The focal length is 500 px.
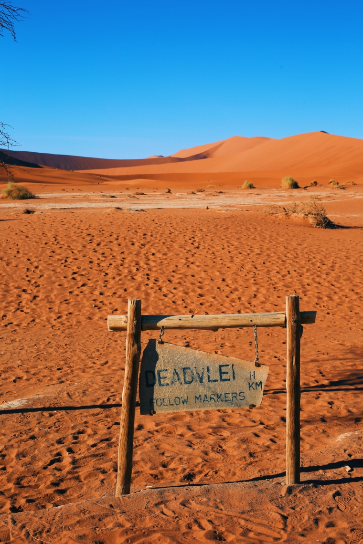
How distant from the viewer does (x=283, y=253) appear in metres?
13.2

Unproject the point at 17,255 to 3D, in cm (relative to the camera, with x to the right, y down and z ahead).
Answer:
(-407, -41, 1236)

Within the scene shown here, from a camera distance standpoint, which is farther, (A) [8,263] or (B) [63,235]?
(B) [63,235]

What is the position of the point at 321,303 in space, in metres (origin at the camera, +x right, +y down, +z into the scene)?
(2.81, 0.63, 10.00)

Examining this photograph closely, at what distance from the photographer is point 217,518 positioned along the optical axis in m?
3.20

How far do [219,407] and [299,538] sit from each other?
3.08 ft

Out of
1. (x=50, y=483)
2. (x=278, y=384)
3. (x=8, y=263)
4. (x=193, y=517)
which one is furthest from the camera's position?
(x=8, y=263)

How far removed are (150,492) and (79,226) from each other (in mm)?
12630

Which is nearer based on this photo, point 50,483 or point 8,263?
point 50,483

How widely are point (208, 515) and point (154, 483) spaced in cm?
76

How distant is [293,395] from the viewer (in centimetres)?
354

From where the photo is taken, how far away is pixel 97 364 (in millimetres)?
6992

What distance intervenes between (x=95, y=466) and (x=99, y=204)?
21515mm

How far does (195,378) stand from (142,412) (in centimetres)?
43

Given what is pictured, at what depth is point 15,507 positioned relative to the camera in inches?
141

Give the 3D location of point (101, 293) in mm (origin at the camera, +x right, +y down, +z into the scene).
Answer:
(-1656, 450, 10281)

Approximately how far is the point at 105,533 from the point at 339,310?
7.55 meters

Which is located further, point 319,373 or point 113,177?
point 113,177

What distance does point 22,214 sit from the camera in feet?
61.3

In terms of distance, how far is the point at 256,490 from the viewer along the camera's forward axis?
3.53 m

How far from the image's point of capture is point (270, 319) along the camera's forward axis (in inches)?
137

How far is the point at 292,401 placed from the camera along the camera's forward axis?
355cm

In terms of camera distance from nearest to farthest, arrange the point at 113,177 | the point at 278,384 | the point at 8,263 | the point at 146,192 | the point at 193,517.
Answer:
the point at 193,517 < the point at 278,384 < the point at 8,263 < the point at 146,192 < the point at 113,177
